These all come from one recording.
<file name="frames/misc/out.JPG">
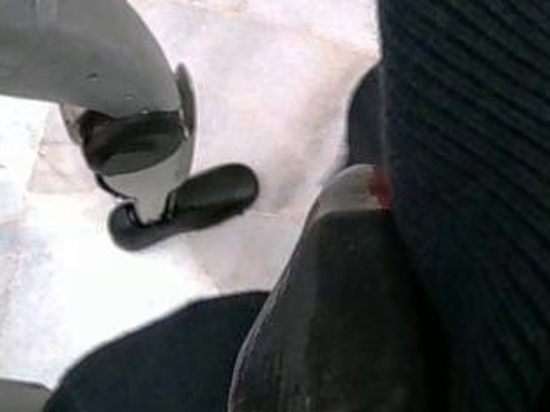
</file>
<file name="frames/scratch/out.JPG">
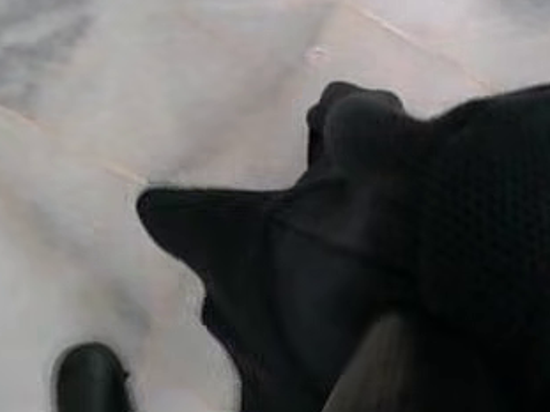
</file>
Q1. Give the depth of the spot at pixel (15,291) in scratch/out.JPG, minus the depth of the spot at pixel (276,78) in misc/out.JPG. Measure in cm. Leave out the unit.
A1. -26.5

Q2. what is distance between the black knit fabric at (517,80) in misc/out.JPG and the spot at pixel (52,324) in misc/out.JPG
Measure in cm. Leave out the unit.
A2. 91.6

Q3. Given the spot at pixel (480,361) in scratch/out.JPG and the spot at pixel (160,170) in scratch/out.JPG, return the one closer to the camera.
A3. spot at pixel (480,361) in scratch/out.JPG

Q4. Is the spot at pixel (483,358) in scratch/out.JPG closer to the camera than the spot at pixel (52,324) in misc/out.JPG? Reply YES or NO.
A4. YES.

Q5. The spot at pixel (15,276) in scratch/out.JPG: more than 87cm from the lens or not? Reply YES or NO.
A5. NO.

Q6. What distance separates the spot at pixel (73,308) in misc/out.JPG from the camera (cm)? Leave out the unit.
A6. 91.1

